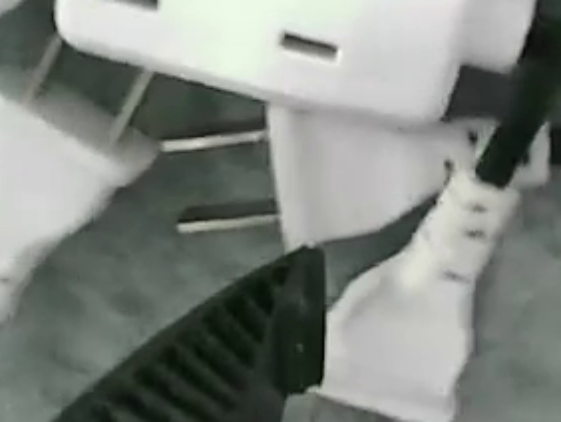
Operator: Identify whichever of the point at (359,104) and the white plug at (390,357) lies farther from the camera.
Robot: The white plug at (390,357).
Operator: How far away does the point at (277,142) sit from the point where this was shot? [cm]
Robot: Approx. 12.9 centimetres.
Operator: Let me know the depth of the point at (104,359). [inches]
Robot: Approx. 6.1 inches.
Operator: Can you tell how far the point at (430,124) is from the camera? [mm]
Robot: Approx. 122 millimetres.
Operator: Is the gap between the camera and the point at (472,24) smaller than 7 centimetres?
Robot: No.
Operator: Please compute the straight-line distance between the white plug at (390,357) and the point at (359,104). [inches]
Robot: Approx. 1.8 inches.
